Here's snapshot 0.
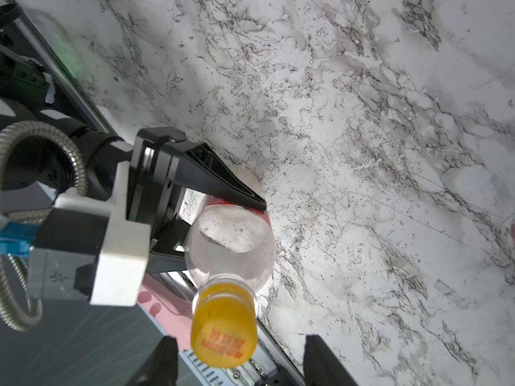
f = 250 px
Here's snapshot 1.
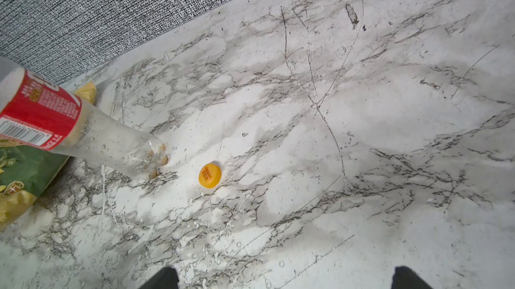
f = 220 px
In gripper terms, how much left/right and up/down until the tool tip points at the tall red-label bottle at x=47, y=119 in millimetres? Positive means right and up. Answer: [-227, 24]
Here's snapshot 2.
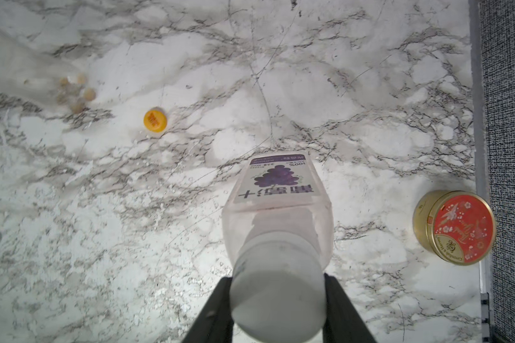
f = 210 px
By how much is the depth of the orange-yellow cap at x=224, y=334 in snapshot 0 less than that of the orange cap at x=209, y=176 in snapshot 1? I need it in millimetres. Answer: 180
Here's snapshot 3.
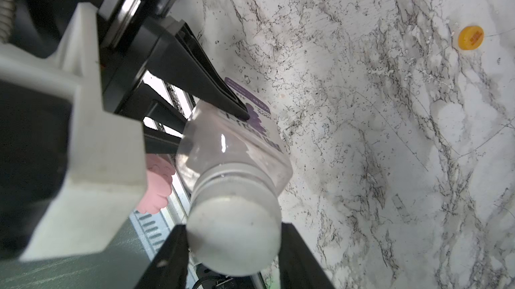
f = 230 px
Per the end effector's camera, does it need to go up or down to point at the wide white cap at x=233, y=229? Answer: up
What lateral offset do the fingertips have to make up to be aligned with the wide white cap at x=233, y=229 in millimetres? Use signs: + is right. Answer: -2
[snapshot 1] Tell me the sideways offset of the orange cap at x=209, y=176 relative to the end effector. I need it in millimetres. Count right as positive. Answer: -101
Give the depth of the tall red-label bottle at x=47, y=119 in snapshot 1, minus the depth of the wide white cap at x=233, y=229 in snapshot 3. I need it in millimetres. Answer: 122
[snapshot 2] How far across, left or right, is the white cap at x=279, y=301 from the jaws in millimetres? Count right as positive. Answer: -2
